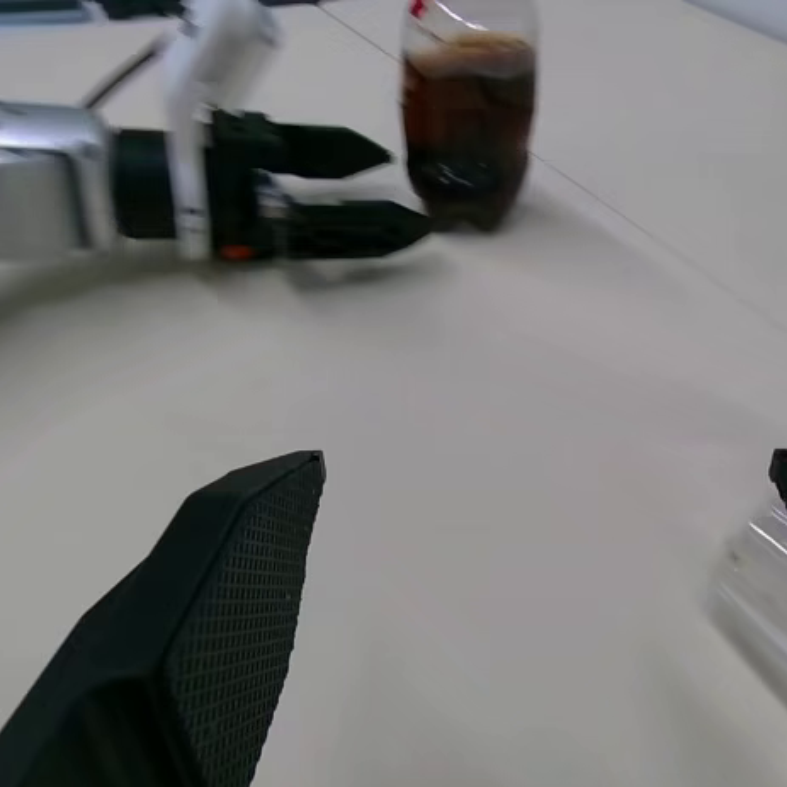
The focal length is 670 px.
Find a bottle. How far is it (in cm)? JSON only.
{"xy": [468, 50], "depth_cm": 29.6}
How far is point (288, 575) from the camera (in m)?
0.086
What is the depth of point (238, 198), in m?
0.293
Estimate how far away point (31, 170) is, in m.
0.255
